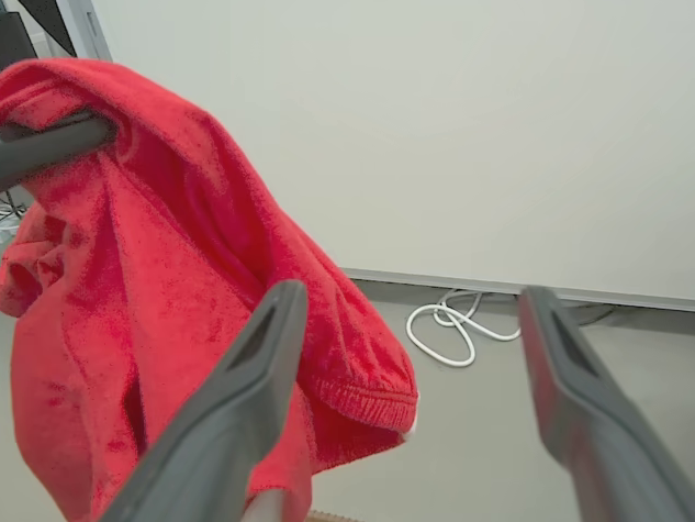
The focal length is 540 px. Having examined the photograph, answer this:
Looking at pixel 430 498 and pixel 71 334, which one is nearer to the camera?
pixel 71 334

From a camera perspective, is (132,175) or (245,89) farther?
(245,89)

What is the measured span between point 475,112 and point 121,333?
0.606m

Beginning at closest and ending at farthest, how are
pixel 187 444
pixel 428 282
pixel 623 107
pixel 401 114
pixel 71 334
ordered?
pixel 187 444
pixel 71 334
pixel 623 107
pixel 401 114
pixel 428 282

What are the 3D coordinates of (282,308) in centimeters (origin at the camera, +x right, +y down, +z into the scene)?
(-1.1, 0.8, 9.9)

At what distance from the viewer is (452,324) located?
866 mm

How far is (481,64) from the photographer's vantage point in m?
0.648

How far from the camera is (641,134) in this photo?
0.611 meters

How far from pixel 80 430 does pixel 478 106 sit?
2.033ft

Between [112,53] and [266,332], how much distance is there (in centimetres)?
90.9

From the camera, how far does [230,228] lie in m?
0.166

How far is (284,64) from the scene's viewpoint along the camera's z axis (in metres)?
0.761

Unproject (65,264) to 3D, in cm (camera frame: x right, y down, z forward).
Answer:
(-8.1, 0.1, 16.5)

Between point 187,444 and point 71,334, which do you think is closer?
point 187,444

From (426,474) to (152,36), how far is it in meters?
0.721

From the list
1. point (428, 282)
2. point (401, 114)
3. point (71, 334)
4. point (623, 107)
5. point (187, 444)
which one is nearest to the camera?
point (187, 444)

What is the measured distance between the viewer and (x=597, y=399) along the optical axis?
73mm

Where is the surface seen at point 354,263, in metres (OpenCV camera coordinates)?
(0.011, 0.004, 0.910)

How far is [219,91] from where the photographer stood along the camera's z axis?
831 millimetres

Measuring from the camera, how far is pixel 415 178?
2.539 ft

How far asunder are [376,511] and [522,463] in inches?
7.26

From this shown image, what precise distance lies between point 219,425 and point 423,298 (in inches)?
34.53

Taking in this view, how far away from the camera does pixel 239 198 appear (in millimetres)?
165
